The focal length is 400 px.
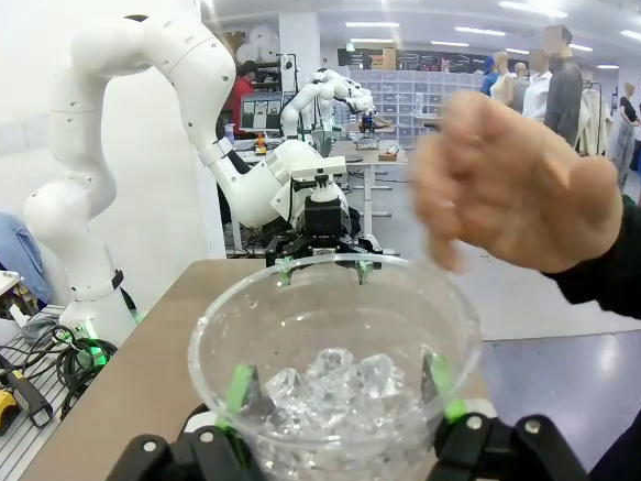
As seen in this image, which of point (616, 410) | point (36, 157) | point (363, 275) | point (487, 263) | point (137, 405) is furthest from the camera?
point (487, 263)

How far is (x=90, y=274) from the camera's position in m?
0.740

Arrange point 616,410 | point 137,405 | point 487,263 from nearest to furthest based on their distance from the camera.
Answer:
1. point 137,405
2. point 616,410
3. point 487,263

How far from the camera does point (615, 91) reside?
4814mm

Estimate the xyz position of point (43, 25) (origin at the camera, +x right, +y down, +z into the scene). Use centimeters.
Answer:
(-144.0, -115.2, 152.8)

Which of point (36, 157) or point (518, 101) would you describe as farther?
point (518, 101)

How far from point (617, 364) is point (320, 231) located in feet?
6.506

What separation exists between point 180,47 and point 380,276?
0.592m

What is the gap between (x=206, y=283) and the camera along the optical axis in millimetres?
831

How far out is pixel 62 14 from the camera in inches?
59.33

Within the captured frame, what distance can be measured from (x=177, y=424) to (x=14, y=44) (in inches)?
90.54

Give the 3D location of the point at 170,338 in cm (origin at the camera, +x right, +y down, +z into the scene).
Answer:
(-25.6, 16.7, 64.2)

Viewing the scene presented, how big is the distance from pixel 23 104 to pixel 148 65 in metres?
1.775

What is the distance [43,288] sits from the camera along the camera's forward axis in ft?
6.579

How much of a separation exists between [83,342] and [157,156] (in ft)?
3.989

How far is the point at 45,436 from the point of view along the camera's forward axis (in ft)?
1.786

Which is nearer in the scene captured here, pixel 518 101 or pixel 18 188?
pixel 18 188

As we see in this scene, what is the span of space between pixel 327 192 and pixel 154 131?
1431mm

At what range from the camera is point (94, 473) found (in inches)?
14.52

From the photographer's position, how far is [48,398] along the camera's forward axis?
626 millimetres

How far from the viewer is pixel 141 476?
0.084m

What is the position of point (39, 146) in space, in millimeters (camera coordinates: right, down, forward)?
(-1557, -537, 1804)
